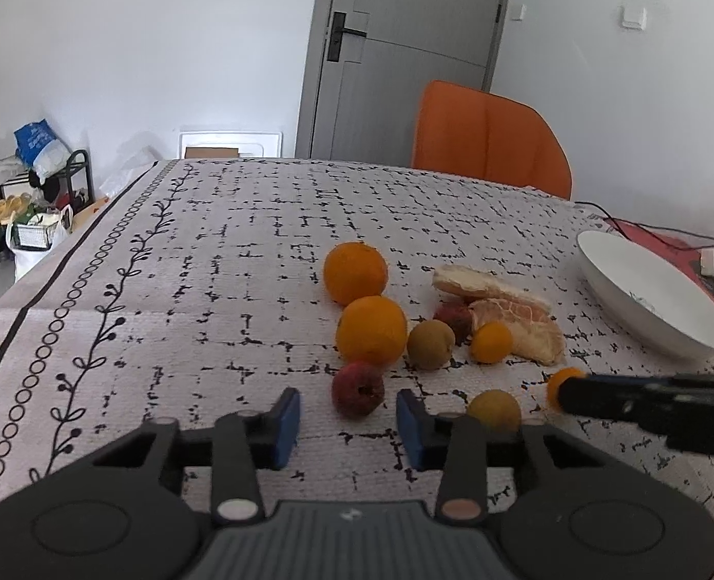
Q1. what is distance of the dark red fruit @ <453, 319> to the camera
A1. 8.7 inches

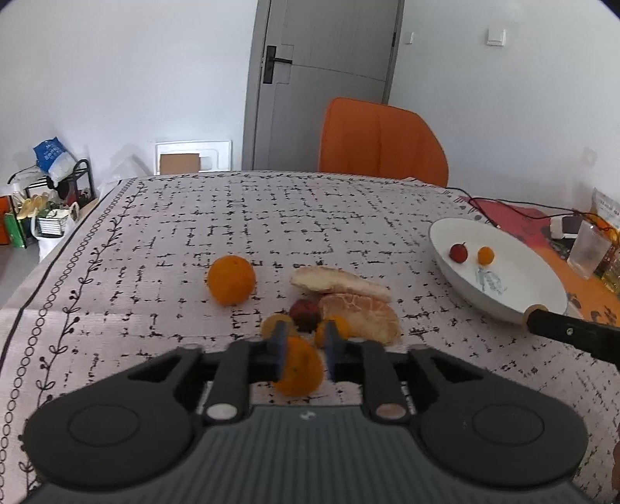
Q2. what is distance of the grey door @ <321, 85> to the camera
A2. 58.5 inches

